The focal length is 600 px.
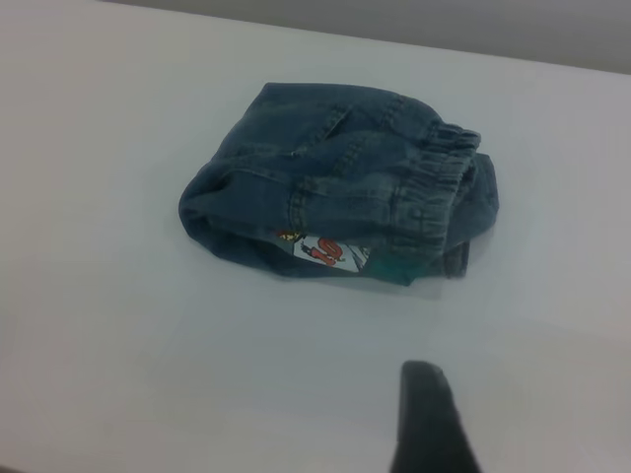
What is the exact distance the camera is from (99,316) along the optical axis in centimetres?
49.8

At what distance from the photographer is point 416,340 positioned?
0.484m

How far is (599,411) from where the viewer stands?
44.9cm

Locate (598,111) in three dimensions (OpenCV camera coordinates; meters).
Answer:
(0.315, -0.142, 0.662)

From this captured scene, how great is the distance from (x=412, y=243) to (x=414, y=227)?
0.016 m

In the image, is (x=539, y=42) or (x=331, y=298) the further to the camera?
(x=539, y=42)

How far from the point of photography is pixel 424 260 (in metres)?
0.464

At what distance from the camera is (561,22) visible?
748mm

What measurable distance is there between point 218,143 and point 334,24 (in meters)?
0.298

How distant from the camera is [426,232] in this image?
1.453 ft

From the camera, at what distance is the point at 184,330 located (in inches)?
19.18

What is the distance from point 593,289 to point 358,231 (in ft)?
0.715

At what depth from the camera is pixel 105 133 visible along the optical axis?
0.647 m

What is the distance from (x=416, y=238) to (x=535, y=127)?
11.16 inches

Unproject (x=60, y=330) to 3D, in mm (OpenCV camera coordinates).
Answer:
(-202, 72, 490)

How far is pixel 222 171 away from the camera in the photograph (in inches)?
19.72

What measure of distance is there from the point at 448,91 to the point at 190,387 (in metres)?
0.444

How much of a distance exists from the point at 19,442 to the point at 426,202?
1.121 feet

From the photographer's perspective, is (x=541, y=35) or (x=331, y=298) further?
(x=541, y=35)

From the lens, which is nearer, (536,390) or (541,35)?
(536,390)

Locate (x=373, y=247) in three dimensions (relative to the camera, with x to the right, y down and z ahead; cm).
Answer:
(4.9, 0.5, 46.9)
